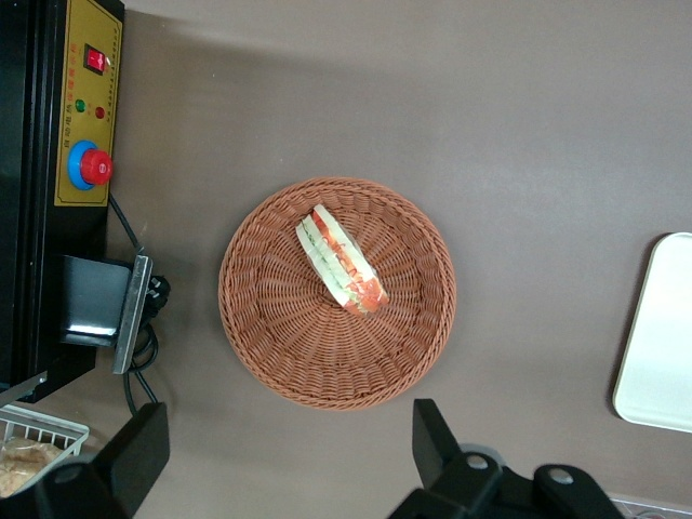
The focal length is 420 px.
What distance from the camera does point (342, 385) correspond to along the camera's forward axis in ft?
1.825

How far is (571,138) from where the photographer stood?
1.750 ft

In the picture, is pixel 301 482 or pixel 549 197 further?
pixel 301 482

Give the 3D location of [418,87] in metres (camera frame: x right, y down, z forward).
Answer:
(0.089, -0.227, 0.533)

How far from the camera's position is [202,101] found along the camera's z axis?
0.546 m

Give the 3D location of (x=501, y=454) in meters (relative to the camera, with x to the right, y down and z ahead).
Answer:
(0.216, 0.270, 0.593)

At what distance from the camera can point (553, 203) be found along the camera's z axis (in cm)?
54.5

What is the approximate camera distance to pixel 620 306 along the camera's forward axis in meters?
0.559

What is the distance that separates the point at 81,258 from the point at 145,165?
150mm

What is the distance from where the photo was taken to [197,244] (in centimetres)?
57.1

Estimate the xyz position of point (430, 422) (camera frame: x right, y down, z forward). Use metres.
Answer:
(0.025, 0.048, 0.127)

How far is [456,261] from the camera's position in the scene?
22.05 inches

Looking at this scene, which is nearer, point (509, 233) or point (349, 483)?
point (509, 233)

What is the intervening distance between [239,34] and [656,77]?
1.730 feet

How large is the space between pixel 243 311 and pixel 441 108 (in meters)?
0.364

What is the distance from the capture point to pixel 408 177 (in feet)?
1.799

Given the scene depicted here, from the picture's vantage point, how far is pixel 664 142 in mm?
529

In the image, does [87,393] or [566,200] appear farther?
[87,393]

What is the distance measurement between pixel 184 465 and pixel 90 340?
24.3 centimetres

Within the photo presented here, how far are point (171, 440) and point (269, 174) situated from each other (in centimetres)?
41.2

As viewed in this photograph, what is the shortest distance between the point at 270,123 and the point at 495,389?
1.549 ft
